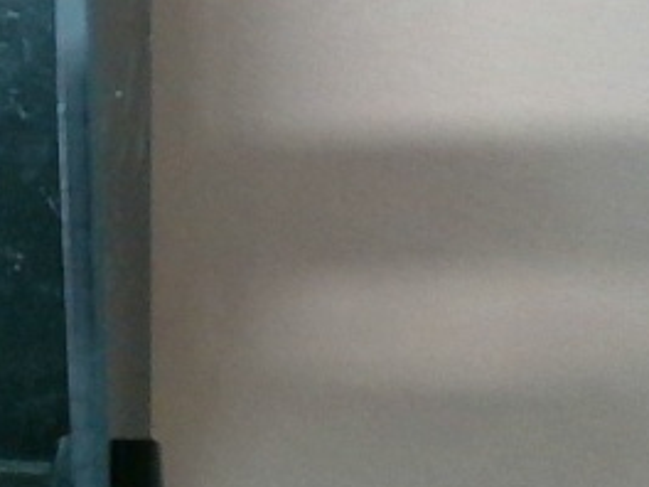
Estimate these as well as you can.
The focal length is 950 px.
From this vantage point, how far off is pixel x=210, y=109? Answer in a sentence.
I'd say 21.6cm.
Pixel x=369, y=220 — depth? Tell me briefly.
22.4cm or so.
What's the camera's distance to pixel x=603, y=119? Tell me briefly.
22.1cm.
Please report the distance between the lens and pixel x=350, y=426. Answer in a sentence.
It's 23.6cm away.
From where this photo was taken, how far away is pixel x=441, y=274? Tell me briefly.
Somewhere near 22.8cm.
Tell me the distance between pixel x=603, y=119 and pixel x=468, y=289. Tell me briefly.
Somewhere around 4.9cm.
